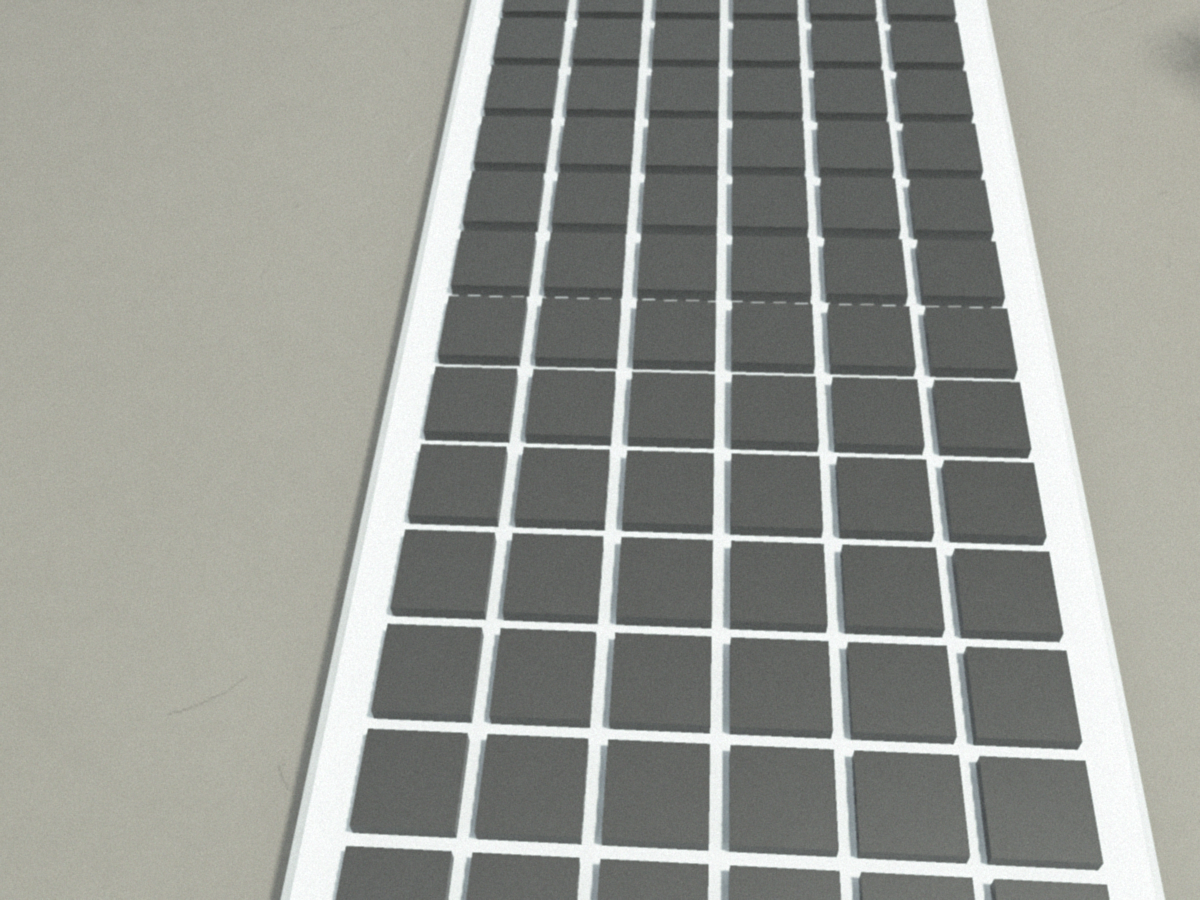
[request] The surface at column 456, row 143 vs the surface at column 704, row 627, which is nearer the lens?
[reply] the surface at column 704, row 627
[request] Quick one: depth of the keyboard at column 725, row 489, in centimetres? A rough figure will do.
[reply] 24cm
[request] Say how far the surface at column 704, row 627 is from the keyboard at column 725, row 489. Measure in centimetres. A rough figure will do.
[reply] 3cm
[request] Between the surface at column 1131, row 216 and the surface at column 344, row 571, what's closest to the camera?
[reply] the surface at column 344, row 571
[request] Guess how far the surface at column 678, row 24 is from the lens. Measure in centimetres. A rough figure will do.
[reply] 32cm
[request] I need to know: is the surface at column 467, row 682 nearer the camera than the surface at column 103, row 368 is? (yes/no)
[reply] yes
